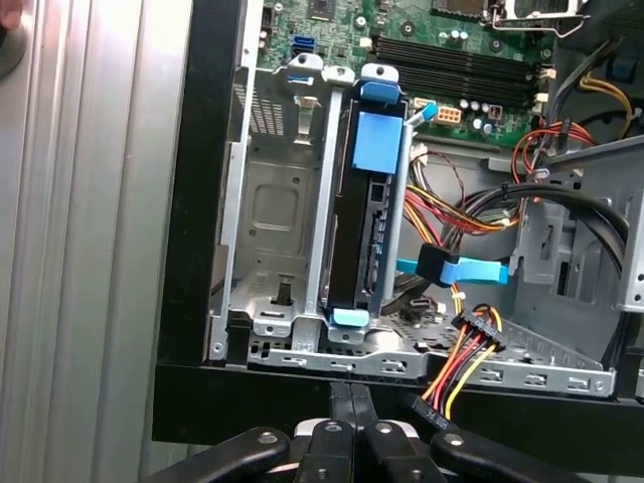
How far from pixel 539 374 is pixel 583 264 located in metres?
0.19

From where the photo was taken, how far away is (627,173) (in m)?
0.24

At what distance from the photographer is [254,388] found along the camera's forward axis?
17.1 centimetres

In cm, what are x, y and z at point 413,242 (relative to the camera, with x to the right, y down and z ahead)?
(7.9, -0.4, 34.6)

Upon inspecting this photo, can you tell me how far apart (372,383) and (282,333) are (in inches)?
1.84

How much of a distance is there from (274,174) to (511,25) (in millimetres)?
228

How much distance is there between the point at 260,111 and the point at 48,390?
299 millimetres

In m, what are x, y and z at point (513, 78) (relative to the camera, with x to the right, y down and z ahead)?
(0.156, -0.137, 0.322)

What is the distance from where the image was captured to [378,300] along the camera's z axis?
0.20 meters

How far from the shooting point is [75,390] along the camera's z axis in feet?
1.11

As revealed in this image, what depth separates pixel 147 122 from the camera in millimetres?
328

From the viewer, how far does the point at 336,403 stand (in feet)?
0.46

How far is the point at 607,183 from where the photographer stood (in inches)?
10.11

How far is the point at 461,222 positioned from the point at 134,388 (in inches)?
11.91

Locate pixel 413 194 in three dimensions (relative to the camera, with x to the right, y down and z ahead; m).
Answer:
(0.065, -0.037, 0.282)

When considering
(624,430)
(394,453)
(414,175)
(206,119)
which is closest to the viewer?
(394,453)

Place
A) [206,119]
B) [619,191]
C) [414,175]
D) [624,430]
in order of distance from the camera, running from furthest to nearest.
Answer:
[414,175]
[619,191]
[624,430]
[206,119]

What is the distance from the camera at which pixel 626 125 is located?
29.7 centimetres

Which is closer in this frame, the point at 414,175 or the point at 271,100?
the point at 271,100

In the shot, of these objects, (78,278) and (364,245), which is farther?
(78,278)

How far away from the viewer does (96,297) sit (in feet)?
1.10

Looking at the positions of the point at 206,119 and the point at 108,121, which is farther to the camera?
the point at 108,121

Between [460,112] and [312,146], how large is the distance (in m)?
0.12
